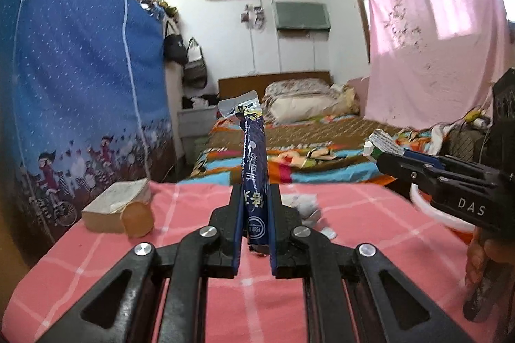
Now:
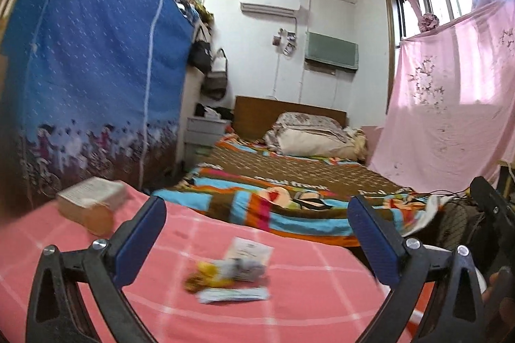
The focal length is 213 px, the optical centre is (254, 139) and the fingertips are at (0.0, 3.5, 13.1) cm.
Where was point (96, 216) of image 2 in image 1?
[135, 215]
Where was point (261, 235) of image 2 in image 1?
[300, 188]
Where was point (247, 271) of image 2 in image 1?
[307, 217]
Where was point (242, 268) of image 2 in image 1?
[302, 214]
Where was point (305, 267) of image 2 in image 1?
[352, 203]
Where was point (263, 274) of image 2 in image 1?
[320, 218]
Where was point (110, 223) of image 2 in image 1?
[150, 219]
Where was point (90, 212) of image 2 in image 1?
[126, 214]
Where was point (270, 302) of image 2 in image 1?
[338, 238]
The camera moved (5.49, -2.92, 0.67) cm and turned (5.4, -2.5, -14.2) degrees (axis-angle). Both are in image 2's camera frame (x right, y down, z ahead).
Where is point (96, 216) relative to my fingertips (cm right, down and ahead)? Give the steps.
Match in image 1: (135, 215)
Lens distortion: too large to triangulate
Depth by eye ≈ 22.7 cm
Right of the camera ≈ -22.5 cm
Down from the camera ≈ 11.0 cm
From the fingertips = (right, down, depth) − fingertips = (-22.5, 11.0, 22.7) − (0.0, 3.5, 13.1) = (-22.5, 7.5, 9.6) cm
If I closed now, would that point be between the fingertips? no
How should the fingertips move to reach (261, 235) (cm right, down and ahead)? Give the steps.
Match in image 1: (300, 188)
Lens distortion: small
Corrected for the turn = (300, 188) rotated by (-5.4, 2.5, 14.2) degrees = (295, 222)
Disparity in x = 295 − 261 = 34 px
Pixels from centre = 295 − 254 = 41 px
Depth = (focal length × move right − pixels from centre × move ahead) / disparity = (213 × 5.49 − 41 × 0.67) / 34 = (1169.37 − 27.47) / 34 = 1141.9 / 34 = 33.6 cm
Right of the camera ≈ 1.3 cm
Down from the camera ≈ 16.5 cm
From the fingertips = (right, down, depth) − fingertips = (1.3, 16.5, 33.6) − (0.0, 3.5, 13.1) = (1.3, 13.0, 20.5) cm
If I closed now, would that point be between the fingertips? no
